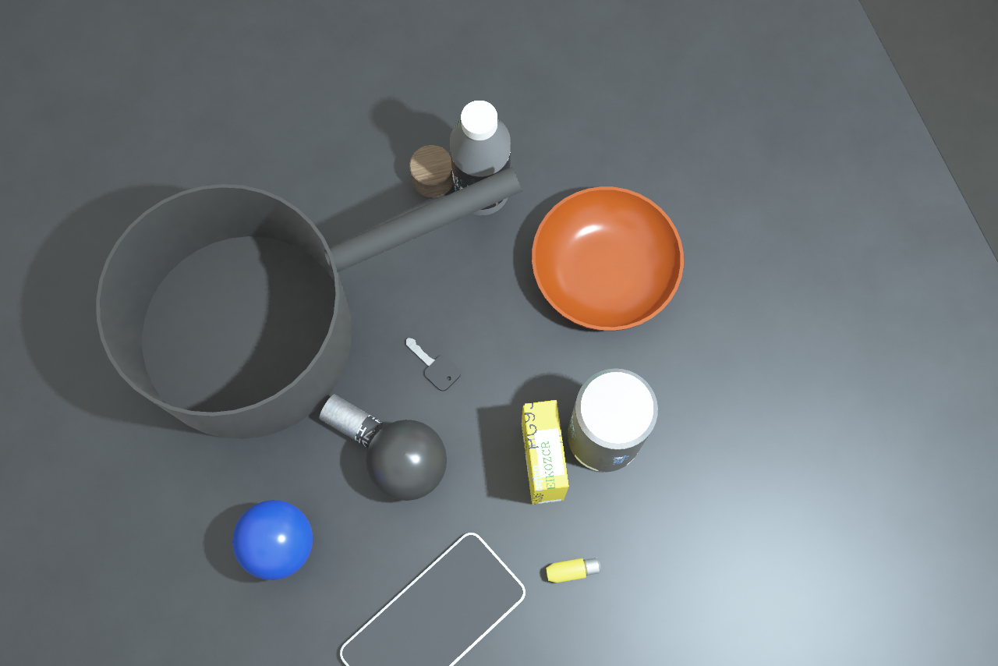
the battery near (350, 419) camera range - 105 centimeters
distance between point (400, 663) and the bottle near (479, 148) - 44 centimeters
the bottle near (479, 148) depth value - 101 centimeters
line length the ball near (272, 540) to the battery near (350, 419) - 13 centimeters
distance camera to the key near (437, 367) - 109 centimeters
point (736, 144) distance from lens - 115 centimeters
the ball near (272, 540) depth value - 98 centimeters
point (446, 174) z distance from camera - 111 centimeters
